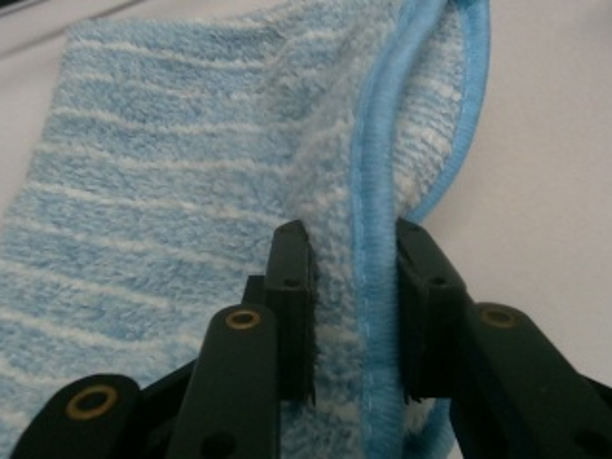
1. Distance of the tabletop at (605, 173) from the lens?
18.0 centimetres, roughly.
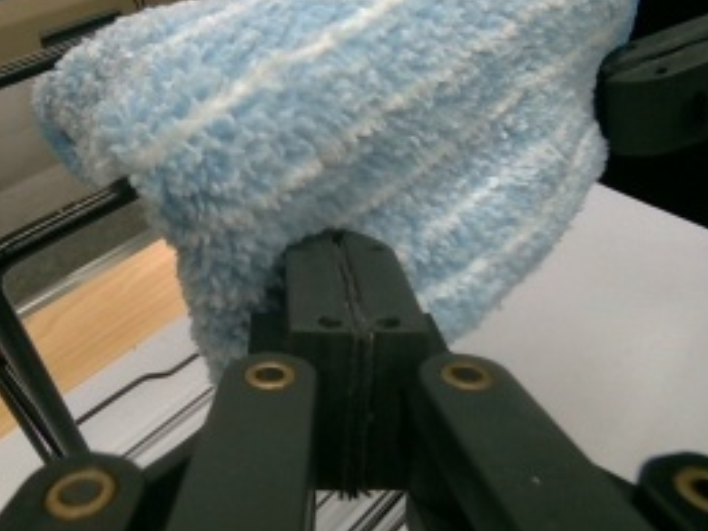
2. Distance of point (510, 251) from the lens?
13.0 centimetres, roughly.
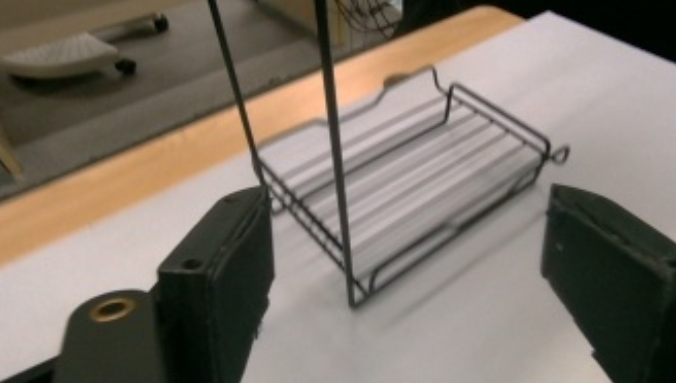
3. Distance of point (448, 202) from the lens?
36.0 centimetres, roughly.
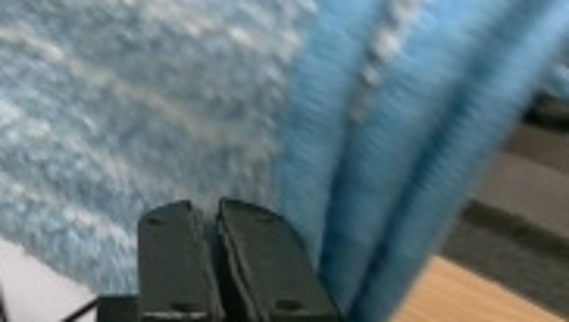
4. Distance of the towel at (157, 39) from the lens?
12.8 centimetres, roughly.
